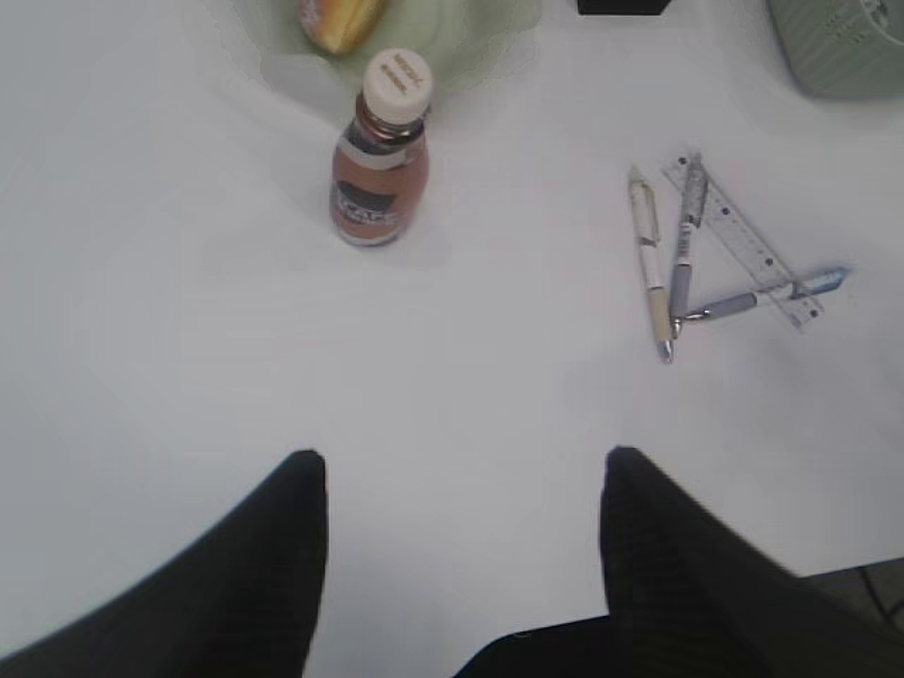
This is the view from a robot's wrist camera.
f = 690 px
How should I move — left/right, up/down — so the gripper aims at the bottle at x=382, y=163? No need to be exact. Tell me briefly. Go 4 centimeters left and 2 centimeters up.
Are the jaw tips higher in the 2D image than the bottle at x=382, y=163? No.
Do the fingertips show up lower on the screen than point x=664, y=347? Yes.
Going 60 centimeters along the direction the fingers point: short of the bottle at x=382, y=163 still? no
